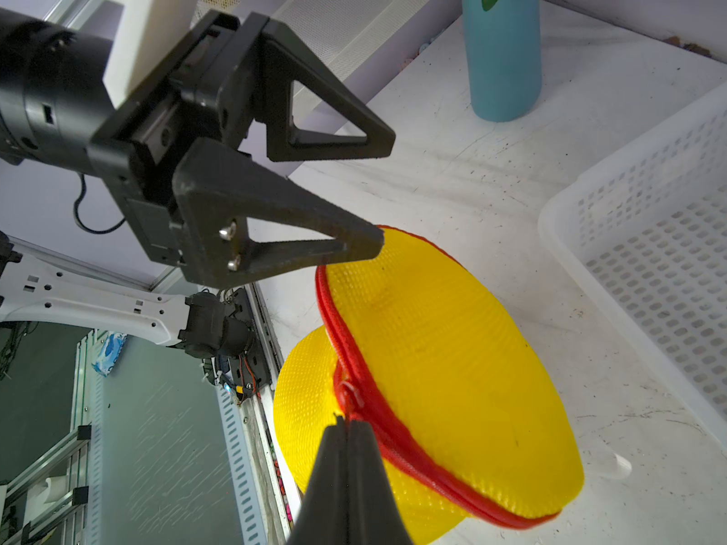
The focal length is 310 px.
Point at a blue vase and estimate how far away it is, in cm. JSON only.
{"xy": [502, 29], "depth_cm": 37.0}
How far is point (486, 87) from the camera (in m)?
0.444
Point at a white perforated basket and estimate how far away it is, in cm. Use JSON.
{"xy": [663, 230], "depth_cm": 34.2}
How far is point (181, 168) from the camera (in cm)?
9.4
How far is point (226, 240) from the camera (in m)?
0.118
